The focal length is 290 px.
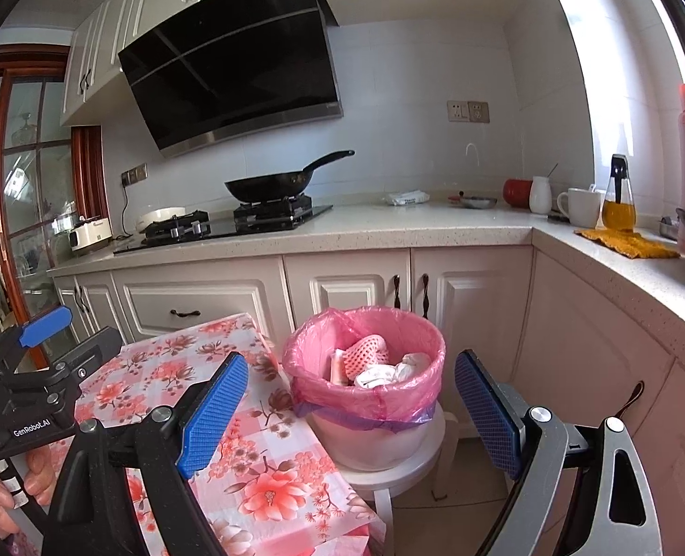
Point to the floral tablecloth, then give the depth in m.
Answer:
(266,466), 0.306 m

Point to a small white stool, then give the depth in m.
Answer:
(396, 477), 0.409 m

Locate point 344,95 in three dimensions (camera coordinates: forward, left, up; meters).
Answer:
(1.016, -0.004, 0.749)

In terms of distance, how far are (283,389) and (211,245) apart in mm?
417

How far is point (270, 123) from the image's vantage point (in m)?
1.03

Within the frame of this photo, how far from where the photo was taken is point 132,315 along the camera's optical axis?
2.899ft

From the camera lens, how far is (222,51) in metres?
0.76

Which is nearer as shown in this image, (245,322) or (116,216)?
(245,322)

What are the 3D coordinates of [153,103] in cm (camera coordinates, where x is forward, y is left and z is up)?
(91.0, 85.6, 77.8)

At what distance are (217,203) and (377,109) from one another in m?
0.84

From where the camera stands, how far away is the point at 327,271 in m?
0.67

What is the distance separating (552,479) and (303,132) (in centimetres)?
126.5

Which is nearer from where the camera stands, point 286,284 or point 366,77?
point 286,284

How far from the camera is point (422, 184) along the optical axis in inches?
42.97

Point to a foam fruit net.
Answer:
[366, 351]

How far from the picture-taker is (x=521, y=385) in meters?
0.63

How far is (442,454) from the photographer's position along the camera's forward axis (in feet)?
2.00

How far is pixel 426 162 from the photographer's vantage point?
105.8cm

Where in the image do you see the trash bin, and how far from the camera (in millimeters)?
[366, 376], 413 millimeters

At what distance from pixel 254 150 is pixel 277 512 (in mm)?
1277

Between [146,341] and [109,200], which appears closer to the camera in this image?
[146,341]
